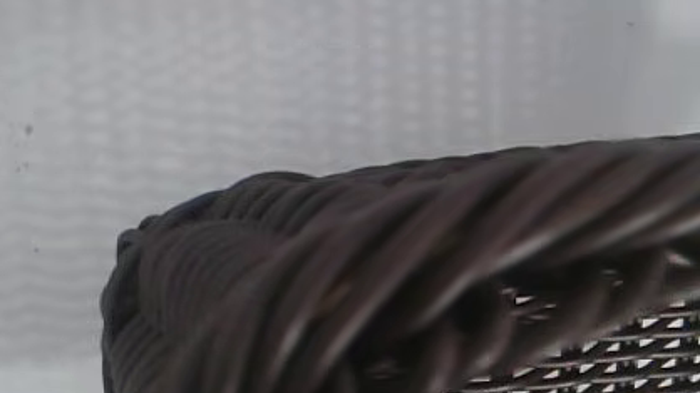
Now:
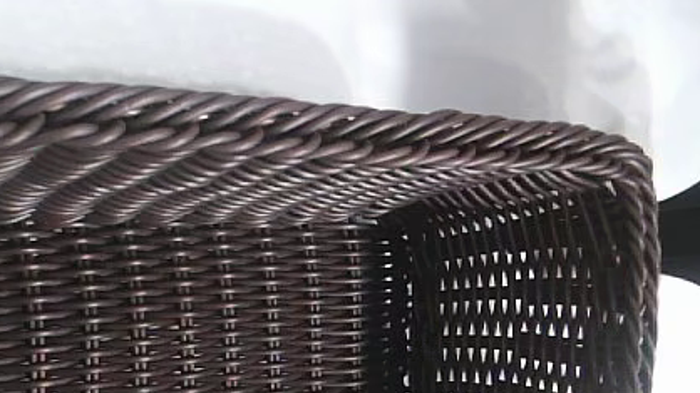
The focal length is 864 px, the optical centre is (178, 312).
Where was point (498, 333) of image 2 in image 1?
out of view
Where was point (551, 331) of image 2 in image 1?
out of view
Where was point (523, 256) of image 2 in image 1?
out of view
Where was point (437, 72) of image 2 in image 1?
out of view
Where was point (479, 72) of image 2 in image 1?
out of view
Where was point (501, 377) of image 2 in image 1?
out of view
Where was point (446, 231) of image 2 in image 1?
out of view
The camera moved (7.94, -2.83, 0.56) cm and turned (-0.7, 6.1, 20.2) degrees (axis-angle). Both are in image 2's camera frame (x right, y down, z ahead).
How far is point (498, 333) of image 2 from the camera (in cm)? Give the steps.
Same point in image 1: out of view, so can't triangulate
Estimated depth: about 34.1 cm
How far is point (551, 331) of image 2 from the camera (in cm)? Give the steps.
Same point in image 1: out of view, so can't triangulate
Estimated depth: about 32.5 cm
